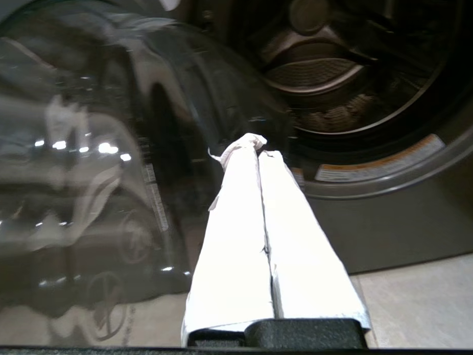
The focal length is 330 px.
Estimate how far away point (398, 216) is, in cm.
69.3
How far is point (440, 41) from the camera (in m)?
0.64
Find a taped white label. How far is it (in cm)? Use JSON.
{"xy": [363, 171], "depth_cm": 65.3}
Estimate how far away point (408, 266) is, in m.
0.81
